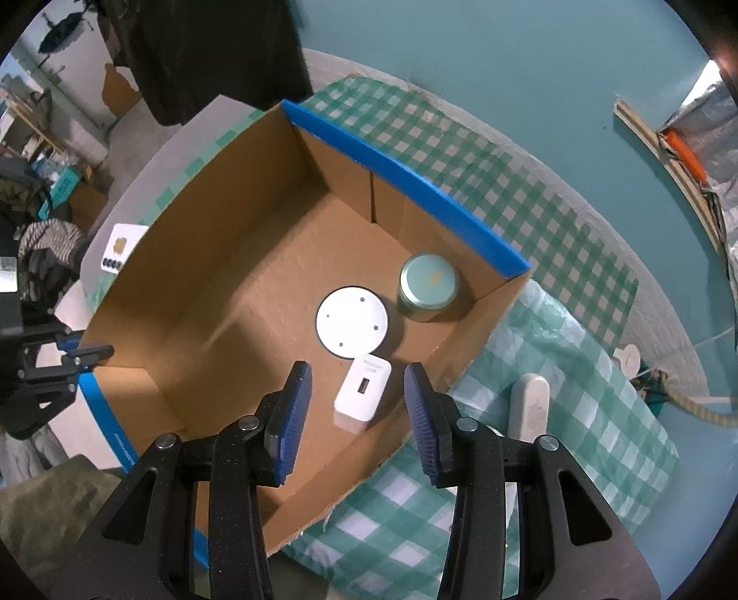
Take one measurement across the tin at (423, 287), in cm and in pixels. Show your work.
True size: about 4.2 cm
Edge pixels: (399, 285), (458, 291)
Apparent size = sqrt((458 - 399)^2 + (291 - 285)^2) = 59 px
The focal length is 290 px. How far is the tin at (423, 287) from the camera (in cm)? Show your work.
Distance from the camera = focal length * true size / apparent size = 290 * 4.2 / 59 = 20.6 cm
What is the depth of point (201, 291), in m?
0.274
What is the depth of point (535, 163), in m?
0.596
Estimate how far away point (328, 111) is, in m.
0.737
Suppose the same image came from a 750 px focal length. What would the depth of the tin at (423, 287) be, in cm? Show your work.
Distance from the camera = focal length * true size / apparent size = 750 * 4.2 / 59 = 53.4 cm
